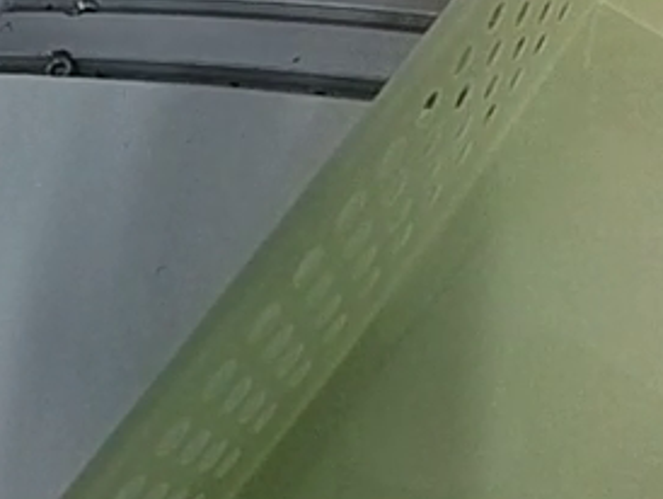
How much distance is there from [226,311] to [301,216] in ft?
0.078

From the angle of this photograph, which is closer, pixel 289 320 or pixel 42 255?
pixel 289 320

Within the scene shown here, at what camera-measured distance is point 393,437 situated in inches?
8.98

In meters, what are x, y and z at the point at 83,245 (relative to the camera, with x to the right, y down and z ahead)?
(-0.079, -0.001, 0.256)

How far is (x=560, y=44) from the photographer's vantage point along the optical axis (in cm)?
25.7

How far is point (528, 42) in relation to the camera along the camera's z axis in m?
0.223

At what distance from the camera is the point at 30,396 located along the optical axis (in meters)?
0.241

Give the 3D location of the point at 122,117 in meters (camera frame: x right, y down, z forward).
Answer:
(-0.070, -0.045, 0.271)

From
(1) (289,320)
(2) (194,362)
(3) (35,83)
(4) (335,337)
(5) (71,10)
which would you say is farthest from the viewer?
(5) (71,10)

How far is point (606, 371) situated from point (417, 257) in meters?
0.064

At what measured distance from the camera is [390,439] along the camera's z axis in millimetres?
228

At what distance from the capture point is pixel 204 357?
155 mm

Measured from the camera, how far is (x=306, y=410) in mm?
231

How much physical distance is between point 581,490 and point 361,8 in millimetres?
179

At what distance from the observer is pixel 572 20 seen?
25.2 cm

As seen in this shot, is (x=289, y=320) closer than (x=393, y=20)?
Yes

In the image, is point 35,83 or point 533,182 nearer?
point 533,182

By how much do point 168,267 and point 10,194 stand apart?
6.4cm

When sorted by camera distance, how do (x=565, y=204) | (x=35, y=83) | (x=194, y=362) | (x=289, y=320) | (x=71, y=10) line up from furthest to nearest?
(x=71, y=10), (x=35, y=83), (x=565, y=204), (x=289, y=320), (x=194, y=362)

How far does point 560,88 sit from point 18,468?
209 mm

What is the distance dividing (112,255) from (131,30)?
0.097 metres

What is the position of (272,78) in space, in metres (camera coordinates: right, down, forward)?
(-0.020, -0.059, 0.283)

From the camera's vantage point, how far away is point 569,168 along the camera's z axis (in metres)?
0.251
